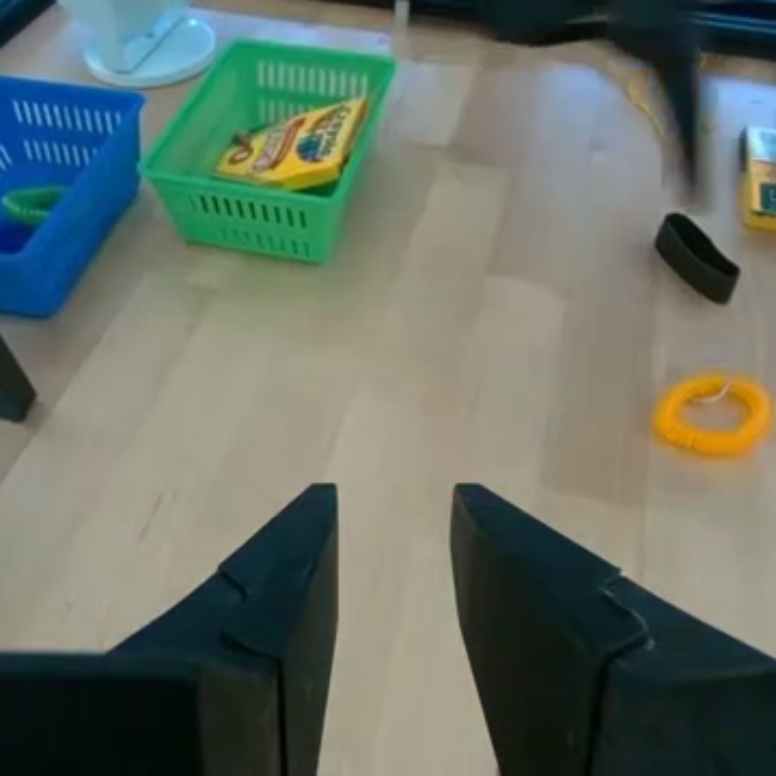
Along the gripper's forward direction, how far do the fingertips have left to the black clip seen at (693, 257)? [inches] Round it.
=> 11
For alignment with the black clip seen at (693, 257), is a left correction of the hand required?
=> no
